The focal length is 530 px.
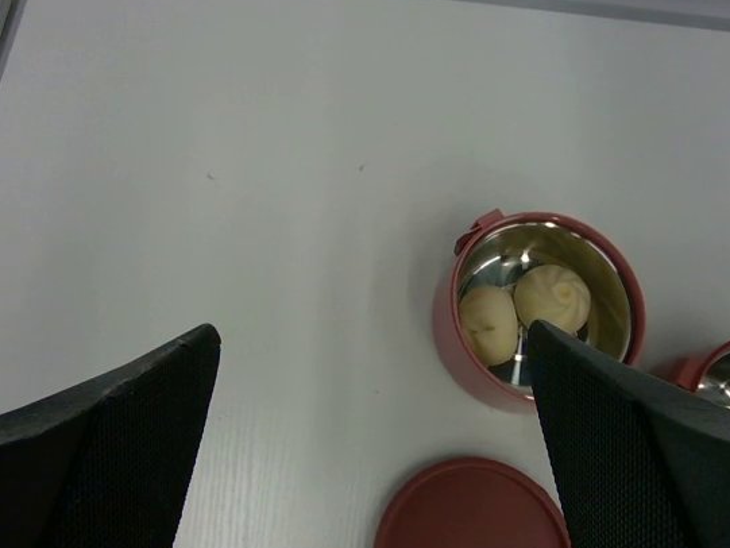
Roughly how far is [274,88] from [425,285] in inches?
9.03

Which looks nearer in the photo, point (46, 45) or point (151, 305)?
point (151, 305)

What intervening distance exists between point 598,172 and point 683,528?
0.466m

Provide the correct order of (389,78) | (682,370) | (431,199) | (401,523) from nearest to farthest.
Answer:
(682,370) → (401,523) → (431,199) → (389,78)

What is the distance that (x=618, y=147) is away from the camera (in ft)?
1.624

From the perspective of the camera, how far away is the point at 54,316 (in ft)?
1.334

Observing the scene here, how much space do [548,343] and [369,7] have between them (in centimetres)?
48.8

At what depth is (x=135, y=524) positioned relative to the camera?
3.91 inches

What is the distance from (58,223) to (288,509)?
0.951ft

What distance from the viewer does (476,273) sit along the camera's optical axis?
42.1 centimetres

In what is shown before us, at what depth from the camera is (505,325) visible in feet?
1.228

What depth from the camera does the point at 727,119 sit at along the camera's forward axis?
1.695 feet

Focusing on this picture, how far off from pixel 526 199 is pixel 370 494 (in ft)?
0.921

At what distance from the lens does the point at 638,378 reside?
9.8 cm

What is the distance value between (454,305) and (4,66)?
1.482ft

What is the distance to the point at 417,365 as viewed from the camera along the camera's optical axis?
16.40 inches

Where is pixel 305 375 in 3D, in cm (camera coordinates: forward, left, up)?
(40.7, 4.5, -7.8)

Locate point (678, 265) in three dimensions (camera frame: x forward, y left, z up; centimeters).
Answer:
(46.2, -27.8, 0.8)

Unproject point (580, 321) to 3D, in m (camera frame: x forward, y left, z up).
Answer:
(0.406, -0.167, -0.037)

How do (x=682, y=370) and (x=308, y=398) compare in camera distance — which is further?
(x=308, y=398)

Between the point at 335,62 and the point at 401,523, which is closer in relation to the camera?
the point at 401,523

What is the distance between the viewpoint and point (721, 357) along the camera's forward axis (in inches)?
14.34

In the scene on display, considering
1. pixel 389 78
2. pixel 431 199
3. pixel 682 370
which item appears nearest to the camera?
pixel 682 370
